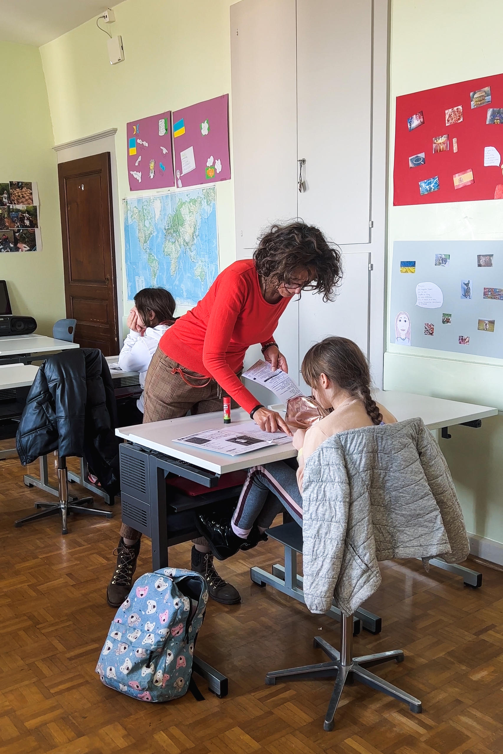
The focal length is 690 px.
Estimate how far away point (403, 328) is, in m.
3.25
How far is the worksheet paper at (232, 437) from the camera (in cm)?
217.8
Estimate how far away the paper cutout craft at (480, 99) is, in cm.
278.9
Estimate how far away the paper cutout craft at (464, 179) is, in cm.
289.1
